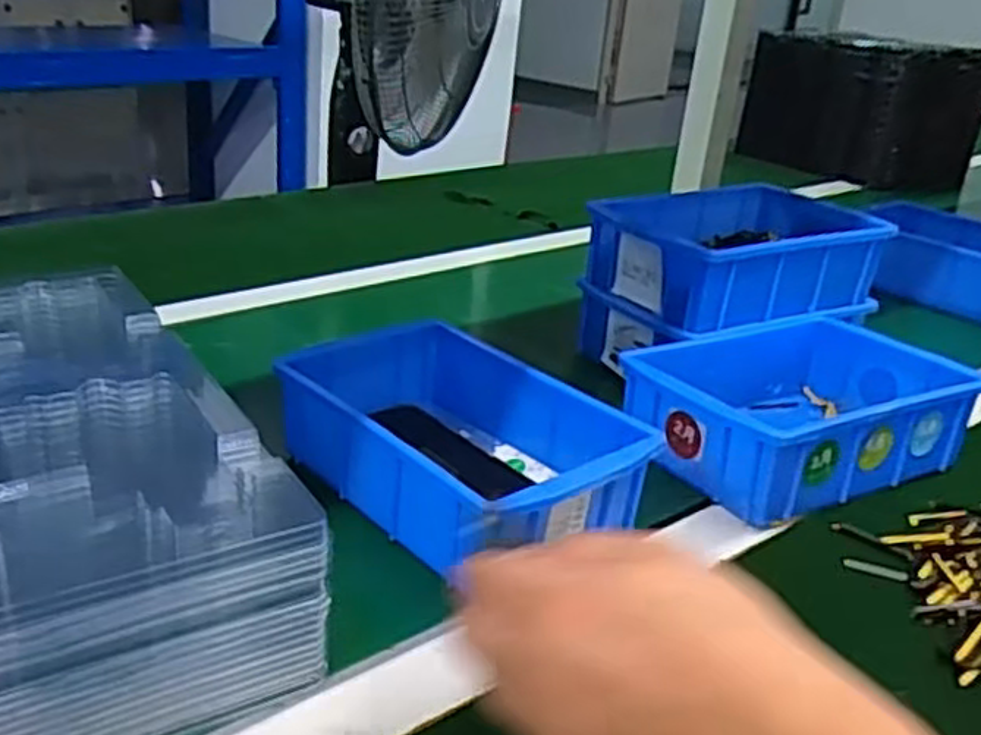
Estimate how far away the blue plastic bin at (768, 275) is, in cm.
70.5
